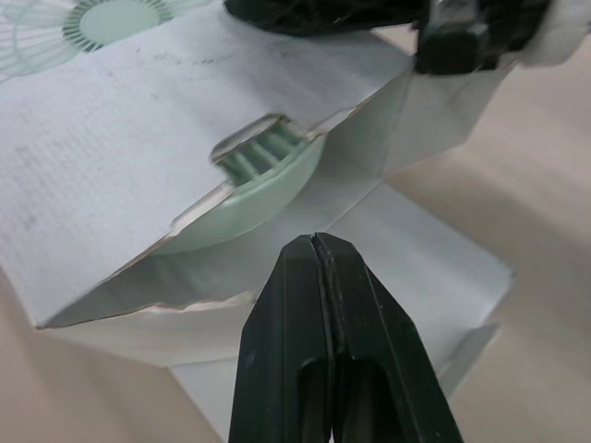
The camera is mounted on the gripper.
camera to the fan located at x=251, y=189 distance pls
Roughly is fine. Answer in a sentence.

The fan located at x=251, y=189 sits 11 centimeters from the camera.

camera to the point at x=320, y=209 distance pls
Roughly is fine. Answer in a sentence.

The point at x=320, y=209 sits 20 centimeters from the camera.

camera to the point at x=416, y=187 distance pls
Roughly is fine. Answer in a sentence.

The point at x=416, y=187 sits 21 centimeters from the camera.

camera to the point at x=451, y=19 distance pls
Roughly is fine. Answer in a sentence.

The point at x=451, y=19 sits 11 centimeters from the camera.

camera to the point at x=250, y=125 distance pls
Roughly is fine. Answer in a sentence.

The point at x=250, y=125 sits 12 centimeters from the camera.

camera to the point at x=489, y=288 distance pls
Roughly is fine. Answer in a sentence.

The point at x=489, y=288 sits 18 centimeters from the camera.

